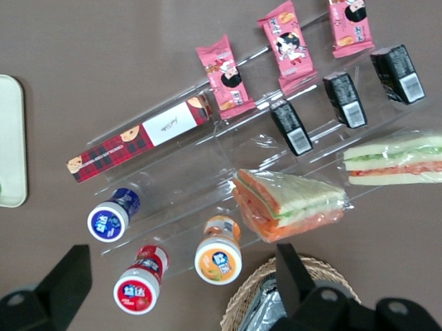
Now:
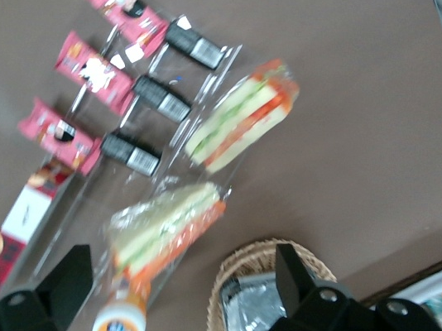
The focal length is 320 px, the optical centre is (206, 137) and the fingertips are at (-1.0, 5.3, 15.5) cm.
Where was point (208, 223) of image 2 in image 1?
[329, 221]
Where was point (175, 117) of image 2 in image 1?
[350, 122]
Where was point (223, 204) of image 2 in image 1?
[341, 214]
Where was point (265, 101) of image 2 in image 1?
out of view
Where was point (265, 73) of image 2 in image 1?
out of view
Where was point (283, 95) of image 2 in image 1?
out of view
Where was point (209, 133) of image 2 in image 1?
[385, 153]
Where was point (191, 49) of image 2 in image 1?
[402, 76]
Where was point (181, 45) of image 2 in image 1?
[397, 68]
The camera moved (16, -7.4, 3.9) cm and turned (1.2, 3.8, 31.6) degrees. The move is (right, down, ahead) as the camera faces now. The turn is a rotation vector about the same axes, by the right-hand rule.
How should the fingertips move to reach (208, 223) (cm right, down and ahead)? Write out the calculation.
In image 1: (329, 221)
Lens distortion: small
Without the rotation = (329, 221) rotated by (-1.2, -3.8, -31.6) degrees = (333, 156)
Disparity in x = 333 - 208 = 125 px
Pixels from centre = 333 - 206 = 127 px
Depth = (focal length × move right - pixels from centre × move ahead) / disparity = (320 × 16 - 127 × 3.9) / 125 = (5120 - 495.3) / 125 = 4624.7 / 125 = 37.0 cm
Right of the camera = (x - centre x) × depth / focal length = (208 - 206) × 37.0 / 320 = 0.2 cm
Down from the camera = (y - centre y) × depth / focal length = (223 - 137) × 37.0 / 320 = 9.9 cm
From the fingertips = (right, down, depth) - fingertips = (0.2, 9.9, 37.0) - (-1.0, 5.3, 15.5) = (1.2, 4.6, 21.5) cm
Between the fingers? no
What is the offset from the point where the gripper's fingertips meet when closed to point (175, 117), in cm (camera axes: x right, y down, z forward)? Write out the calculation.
In image 1: (350, 122)
Lens distortion: small
Without the rotation = (350, 122) rotated by (-1.2, -3.8, -31.6) degrees = (299, 63)
Disparity in x = 299 - 175 = 124 px
Pixels from centre = 299 - 206 = 93 px
Depth = (focal length × move right - pixels from centre × move ahead) / disparity = (320 × 16 - 93 × 3.9) / 124 = (5120 - 362.7) / 124 = 4757.3 / 124 = 38.4 cm
Right of the camera = (x - centre x) × depth / focal length = (175 - 206) × 38.4 / 320 = -3.7 cm
Down from the camera = (y - centre y) × depth / focal length = (117 - 137) × 38.4 / 320 = -2.4 cm
From the fingertips = (right, down, depth) - fingertips = (-3.7, -2.4, 38.4) - (-1.0, 5.3, 15.5) = (-2.7, -7.7, 22.9) cm
Between the fingers? no
